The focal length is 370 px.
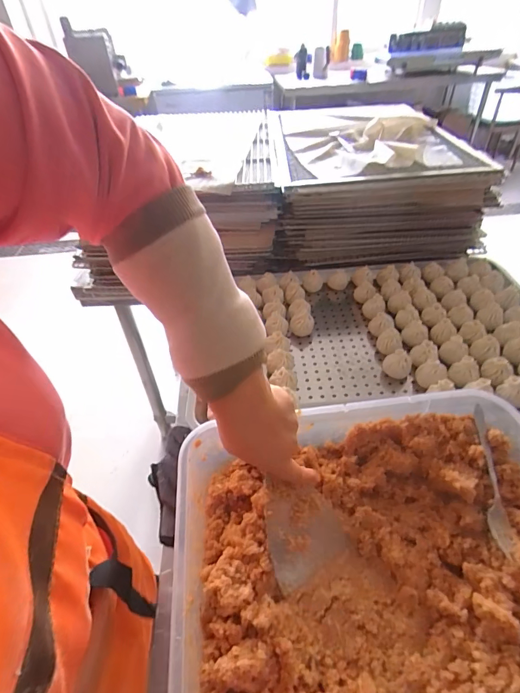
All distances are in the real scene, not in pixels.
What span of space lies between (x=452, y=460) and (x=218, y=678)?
311 millimetres

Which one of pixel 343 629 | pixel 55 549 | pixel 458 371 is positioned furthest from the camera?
pixel 458 371

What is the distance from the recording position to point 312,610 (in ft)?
1.113

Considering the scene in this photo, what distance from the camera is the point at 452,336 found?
56.2cm

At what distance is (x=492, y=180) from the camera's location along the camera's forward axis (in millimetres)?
659

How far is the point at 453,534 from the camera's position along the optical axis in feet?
1.248

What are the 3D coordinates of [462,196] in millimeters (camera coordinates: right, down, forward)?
(379, -282, 685)

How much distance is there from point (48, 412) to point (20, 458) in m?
0.029

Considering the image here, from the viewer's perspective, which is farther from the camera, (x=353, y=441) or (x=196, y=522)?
(x=353, y=441)

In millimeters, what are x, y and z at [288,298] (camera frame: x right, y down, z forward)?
(53, -90, 689)

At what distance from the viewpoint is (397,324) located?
0.629 meters

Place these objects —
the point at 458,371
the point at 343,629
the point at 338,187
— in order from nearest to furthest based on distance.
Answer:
the point at 343,629 < the point at 458,371 < the point at 338,187

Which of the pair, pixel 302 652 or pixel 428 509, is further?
pixel 428 509

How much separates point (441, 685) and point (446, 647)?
2.8 centimetres

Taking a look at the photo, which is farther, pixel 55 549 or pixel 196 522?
pixel 196 522

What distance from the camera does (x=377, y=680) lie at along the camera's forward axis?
31.3 cm

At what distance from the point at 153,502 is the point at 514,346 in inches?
48.65

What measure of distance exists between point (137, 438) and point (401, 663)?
3.817 feet

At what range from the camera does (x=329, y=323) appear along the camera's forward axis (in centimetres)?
66.5

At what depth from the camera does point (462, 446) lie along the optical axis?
416 millimetres

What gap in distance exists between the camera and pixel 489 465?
1.319 ft

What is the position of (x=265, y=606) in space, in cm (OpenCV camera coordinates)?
(0.5, 23.2, 32.7)

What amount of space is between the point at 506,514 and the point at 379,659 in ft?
0.613
